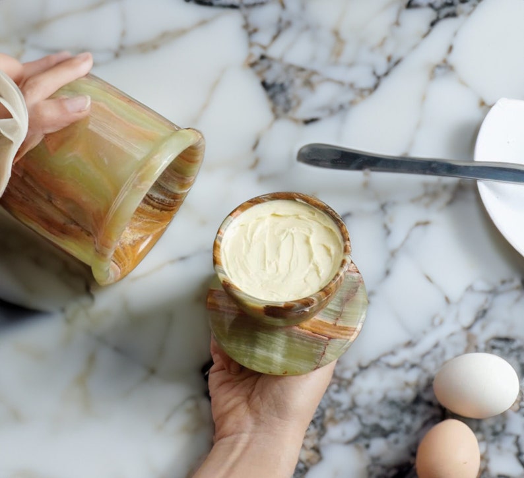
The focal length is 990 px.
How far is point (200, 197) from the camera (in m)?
0.758
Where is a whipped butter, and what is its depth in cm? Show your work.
Position in the image: (281, 250)
Edges: (222, 254), (343, 245)
Apparent span = sqrt((343 - 222)^2 + (254 - 245)^2) = 121 px
True span ≈ 7.8 cm
Distance from the camera = focal length * true span / apparent span = 990 * 7.8 / 121 = 63.8 cm
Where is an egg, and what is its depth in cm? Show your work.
Position in the image: (476, 385)
Edges: (433, 386), (519, 385)
Apparent span = sqrt((519 - 433)^2 + (386 - 385)^2) = 86 px
True span ≈ 5.9 cm
Distance from the camera = focal length * true span / apparent span = 990 * 5.9 / 86 = 67.9 cm
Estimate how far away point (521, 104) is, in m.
0.761
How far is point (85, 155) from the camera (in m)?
0.613
